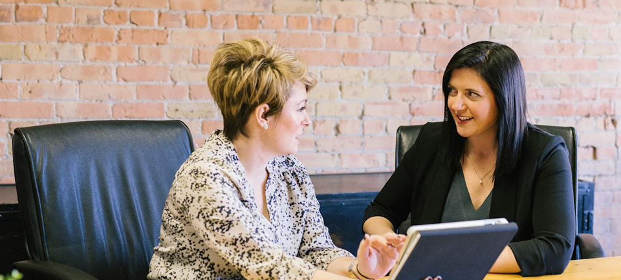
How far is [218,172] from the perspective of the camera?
1.32 meters

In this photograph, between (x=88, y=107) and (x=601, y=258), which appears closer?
(x=601, y=258)

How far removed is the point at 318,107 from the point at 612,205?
1.63 meters

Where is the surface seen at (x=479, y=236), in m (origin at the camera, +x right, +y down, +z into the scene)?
(0.30, 0.17, 1.11)

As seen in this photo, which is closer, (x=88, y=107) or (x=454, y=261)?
(x=454, y=261)

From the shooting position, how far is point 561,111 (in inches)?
120

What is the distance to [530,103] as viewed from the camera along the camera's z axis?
2.99 meters

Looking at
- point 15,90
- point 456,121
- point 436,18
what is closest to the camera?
point 456,121

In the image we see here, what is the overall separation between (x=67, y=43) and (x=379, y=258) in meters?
1.67

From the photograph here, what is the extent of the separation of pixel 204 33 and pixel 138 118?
0.44m

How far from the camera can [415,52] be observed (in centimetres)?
286

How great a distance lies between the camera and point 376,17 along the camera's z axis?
2.79 meters

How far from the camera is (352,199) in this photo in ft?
7.76

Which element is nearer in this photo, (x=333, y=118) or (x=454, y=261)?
(x=454, y=261)

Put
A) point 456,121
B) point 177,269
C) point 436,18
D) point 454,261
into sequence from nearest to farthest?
point 454,261 → point 177,269 → point 456,121 → point 436,18

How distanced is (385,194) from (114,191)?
79 centimetres

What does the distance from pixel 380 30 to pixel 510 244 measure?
153 centimetres

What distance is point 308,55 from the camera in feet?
8.93

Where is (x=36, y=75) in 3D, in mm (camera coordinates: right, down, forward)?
(-1053, -249, 2441)

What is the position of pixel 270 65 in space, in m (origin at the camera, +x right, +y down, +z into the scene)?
(-0.09, -0.17, 1.40)

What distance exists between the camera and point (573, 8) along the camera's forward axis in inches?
119

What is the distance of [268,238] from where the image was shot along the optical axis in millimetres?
1268

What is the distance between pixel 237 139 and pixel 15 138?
60cm
